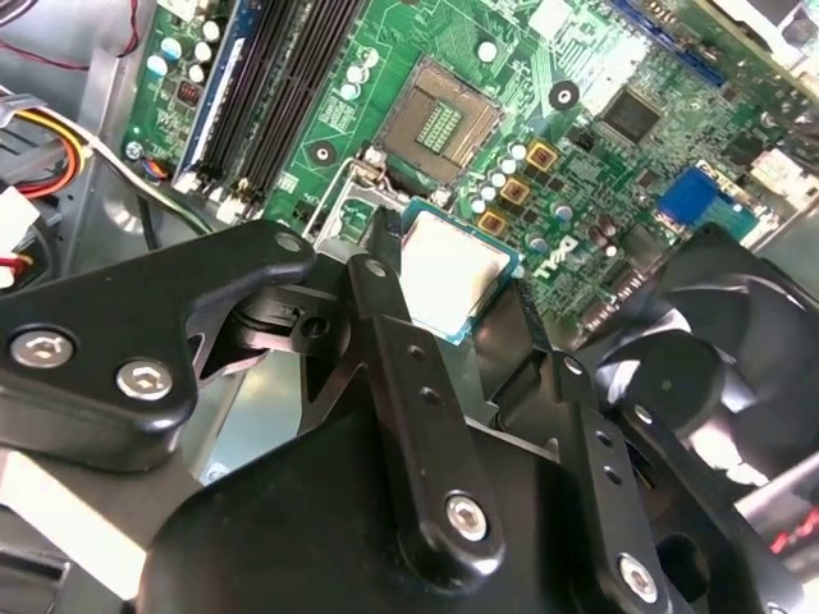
Q1. If the motherboard seen at (614, 192) were nudged toward the picture's centre line, which way would it travel, left or right? Answer in JSON.
A1. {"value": "left"}

Q2. If someone viewed this photo upside down, would the open socket look higher than the cpu to them? Answer in JSON.
A2. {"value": "no"}

Q3. If the image is split into two equal columns numbered 0 and 1 from the right, which holds the motherboard seen at (614, 192), column 0 or column 1? Answer in JSON.
A3. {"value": "column 0"}

